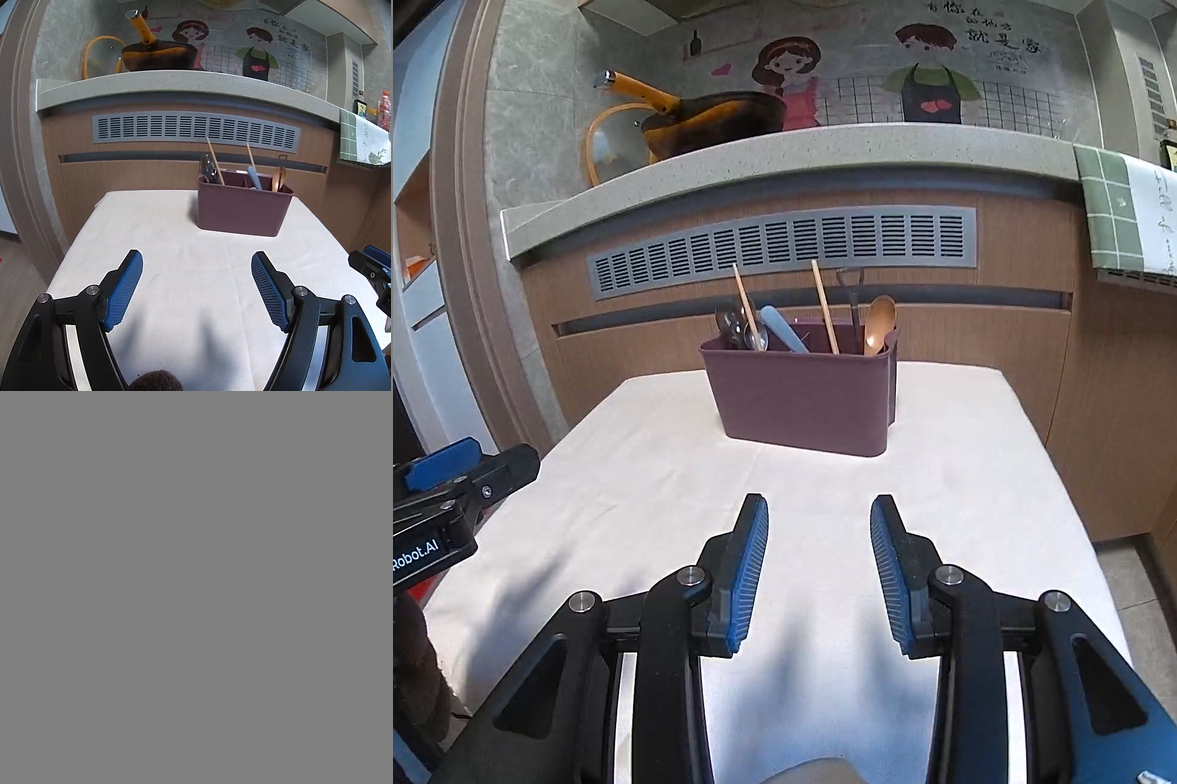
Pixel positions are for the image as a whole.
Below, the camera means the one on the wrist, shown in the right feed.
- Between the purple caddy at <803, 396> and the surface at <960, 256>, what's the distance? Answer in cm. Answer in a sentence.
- A straight line from the purple caddy at <803, 396> to the surface at <960, 256> would be 28.7 centimeters long.
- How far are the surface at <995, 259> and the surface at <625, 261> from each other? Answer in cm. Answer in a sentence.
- The distance of the surface at <995, 259> from the surface at <625, 261> is about 54.3 centimeters.
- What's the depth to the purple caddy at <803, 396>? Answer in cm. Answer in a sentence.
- The camera is separated from the purple caddy at <803, 396> by 33.6 centimeters.
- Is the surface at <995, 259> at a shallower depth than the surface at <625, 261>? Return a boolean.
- true
